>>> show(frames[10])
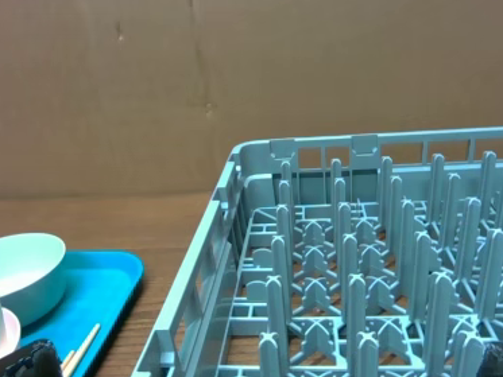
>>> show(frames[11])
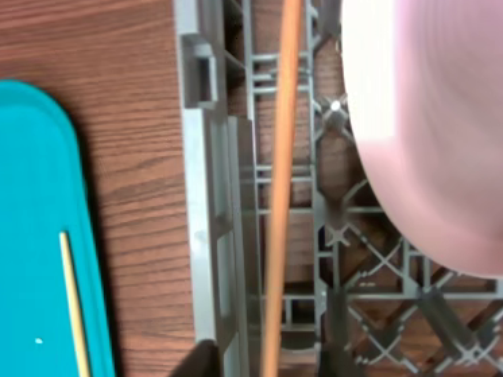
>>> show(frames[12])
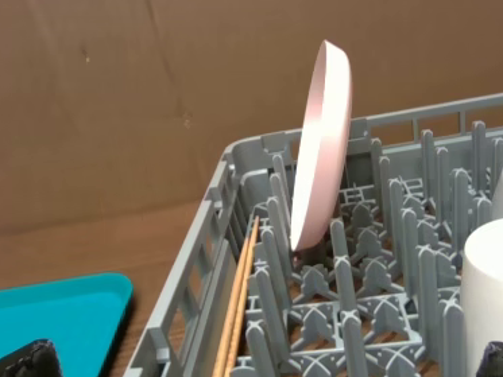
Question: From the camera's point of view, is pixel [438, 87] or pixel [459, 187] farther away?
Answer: pixel [438, 87]

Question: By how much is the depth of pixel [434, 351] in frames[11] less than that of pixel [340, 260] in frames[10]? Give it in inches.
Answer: 4.7

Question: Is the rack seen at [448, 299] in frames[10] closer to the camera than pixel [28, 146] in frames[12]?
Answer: Yes

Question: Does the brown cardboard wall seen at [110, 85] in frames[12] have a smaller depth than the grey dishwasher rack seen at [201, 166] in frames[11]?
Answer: No

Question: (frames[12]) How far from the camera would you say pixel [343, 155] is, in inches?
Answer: 11.9

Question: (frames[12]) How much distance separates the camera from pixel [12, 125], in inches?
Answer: 24.7

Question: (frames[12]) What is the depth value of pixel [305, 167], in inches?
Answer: 18.4

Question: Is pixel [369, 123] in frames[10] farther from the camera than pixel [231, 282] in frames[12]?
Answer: Yes

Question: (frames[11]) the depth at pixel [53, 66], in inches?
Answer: 11.6

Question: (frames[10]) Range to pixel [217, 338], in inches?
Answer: 12.5

